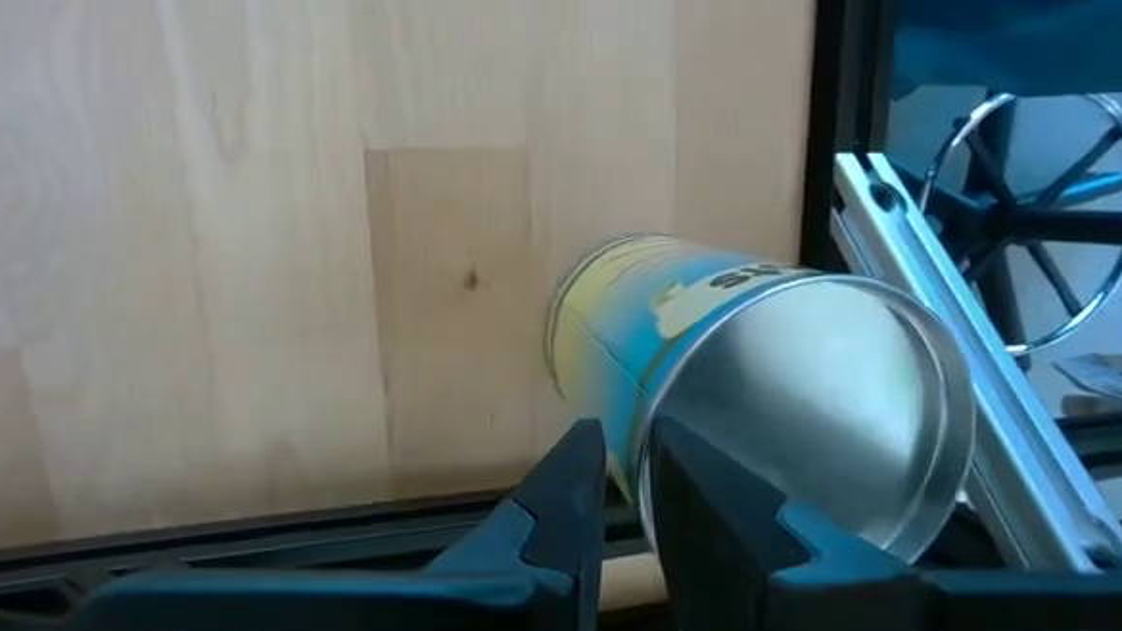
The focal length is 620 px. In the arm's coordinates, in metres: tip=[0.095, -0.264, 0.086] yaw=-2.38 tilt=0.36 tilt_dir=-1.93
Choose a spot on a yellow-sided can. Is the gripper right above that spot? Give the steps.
Yellow-sided can: at (712, 321)
Spot straight below the gripper: (498, 340)
Gap right in the picture ~ 0.019 m
Gap up in the picture ~ 0.020 m
Picture right, in the arm's axes = (cos(yaw), sin(yaw)) = (cos(-2.38), sin(-2.38)) = (-0.724, -0.690)
Picture up, in the arm's axes = (-sin(yaw), cos(yaw)) = (0.690, -0.724)
Move = gap right * picture right + gap up * picture up = 0.019 * (-0.724, -0.690) + 0.020 * (0.690, -0.724) = (0.000, -0.028) m
New position = tip + move = (0.095, -0.264) + (0.000, -0.028) = (0.095, -0.292) m
Distance to move = sqrt(0.000**2 + (-0.028)**2) = 0.028 m
Lined up (within 0.02 m)? 0.028 >= 0.02, so no
